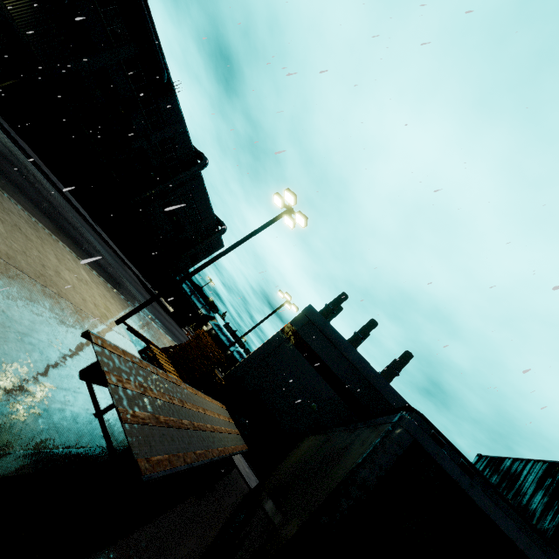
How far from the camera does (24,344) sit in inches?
204

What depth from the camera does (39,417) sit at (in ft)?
14.2

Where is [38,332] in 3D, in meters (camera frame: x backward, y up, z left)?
(-5.93, -1.12, 5.11)

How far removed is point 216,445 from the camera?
710cm

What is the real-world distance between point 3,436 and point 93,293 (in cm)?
954

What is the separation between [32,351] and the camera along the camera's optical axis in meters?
5.29

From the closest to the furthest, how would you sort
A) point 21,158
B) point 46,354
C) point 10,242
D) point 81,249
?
point 46,354 < point 10,242 < point 81,249 < point 21,158

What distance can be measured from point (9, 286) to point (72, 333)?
185cm

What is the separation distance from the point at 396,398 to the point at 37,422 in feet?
69.1

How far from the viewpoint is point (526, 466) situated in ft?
26.6

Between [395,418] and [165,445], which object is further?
[165,445]

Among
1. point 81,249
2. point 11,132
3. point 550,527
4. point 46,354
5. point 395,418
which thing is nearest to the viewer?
point 395,418

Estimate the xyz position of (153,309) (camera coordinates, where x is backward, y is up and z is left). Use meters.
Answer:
(-30.28, -3.26, 13.67)

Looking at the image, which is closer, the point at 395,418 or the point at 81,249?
the point at 395,418

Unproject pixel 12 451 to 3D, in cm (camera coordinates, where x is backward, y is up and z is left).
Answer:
(-352, -216, 336)

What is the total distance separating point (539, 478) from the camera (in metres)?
7.37

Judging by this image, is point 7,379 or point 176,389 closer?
point 7,379

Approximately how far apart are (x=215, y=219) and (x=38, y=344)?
44.3m

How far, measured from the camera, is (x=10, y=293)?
5949 mm

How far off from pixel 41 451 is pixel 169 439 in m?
1.67

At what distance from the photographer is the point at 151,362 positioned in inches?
462

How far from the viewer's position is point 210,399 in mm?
10055

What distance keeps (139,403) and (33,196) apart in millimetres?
17073
